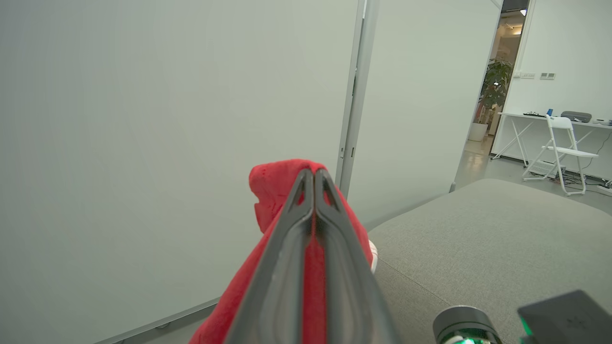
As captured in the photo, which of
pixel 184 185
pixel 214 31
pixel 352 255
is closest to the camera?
pixel 352 255

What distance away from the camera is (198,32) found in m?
0.453

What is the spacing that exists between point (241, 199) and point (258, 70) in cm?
33.1

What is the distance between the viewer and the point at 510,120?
364.7cm

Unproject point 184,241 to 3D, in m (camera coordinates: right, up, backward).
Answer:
(-0.303, -0.191, -0.563)

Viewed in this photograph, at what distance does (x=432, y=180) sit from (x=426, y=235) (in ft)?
2.690

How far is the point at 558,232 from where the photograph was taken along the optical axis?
2.064ft

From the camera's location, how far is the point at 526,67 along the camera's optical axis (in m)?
3.363

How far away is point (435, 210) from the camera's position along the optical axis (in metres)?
0.719

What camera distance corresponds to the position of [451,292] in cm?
42.9

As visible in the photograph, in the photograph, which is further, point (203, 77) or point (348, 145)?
point (348, 145)

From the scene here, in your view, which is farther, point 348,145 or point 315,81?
point 348,145

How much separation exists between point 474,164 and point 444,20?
3179mm

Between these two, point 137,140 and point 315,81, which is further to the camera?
point 315,81

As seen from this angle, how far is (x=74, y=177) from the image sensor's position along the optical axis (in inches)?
15.87

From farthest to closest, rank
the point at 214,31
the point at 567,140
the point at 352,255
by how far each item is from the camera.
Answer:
the point at 567,140, the point at 214,31, the point at 352,255

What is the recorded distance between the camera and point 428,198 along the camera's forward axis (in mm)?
1325

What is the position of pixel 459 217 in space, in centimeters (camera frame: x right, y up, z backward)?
(43.6, -15.5, -67.2)

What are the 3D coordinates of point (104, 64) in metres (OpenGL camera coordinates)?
(-0.349, 0.170, -0.382)

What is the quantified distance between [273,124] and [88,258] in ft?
1.621

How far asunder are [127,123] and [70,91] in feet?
0.308

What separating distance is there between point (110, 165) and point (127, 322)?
1.295ft

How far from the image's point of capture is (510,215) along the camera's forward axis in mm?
710
